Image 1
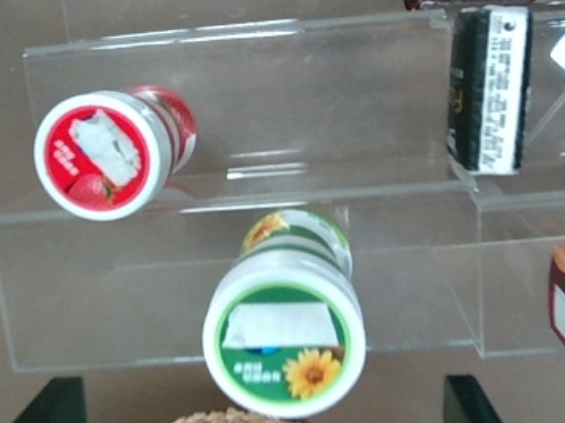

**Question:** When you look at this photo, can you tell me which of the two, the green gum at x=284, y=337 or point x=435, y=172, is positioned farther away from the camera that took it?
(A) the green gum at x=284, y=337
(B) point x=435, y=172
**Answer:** (B)

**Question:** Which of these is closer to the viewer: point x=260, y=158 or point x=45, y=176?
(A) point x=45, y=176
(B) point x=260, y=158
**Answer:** (A)

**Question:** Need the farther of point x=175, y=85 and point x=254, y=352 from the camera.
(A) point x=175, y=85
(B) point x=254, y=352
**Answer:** (A)

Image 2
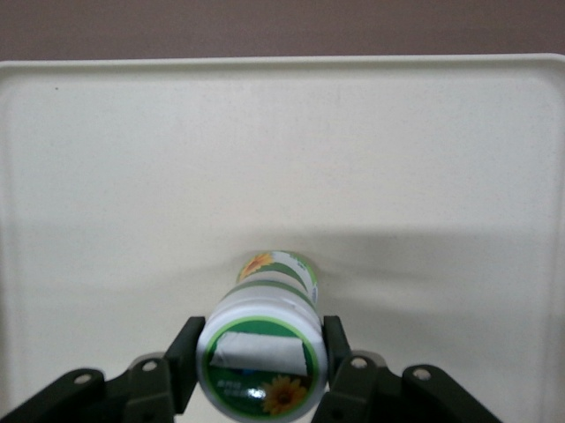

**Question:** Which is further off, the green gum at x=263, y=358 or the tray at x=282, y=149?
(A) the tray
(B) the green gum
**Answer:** (A)

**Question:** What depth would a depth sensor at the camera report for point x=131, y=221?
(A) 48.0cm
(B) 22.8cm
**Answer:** (B)

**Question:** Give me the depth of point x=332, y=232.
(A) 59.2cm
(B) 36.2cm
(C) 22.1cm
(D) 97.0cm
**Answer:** (C)

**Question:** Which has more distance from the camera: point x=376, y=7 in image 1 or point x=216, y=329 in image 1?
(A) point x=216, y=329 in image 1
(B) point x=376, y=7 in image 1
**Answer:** (B)

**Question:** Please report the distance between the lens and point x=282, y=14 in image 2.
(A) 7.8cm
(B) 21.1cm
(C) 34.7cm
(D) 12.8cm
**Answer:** (B)

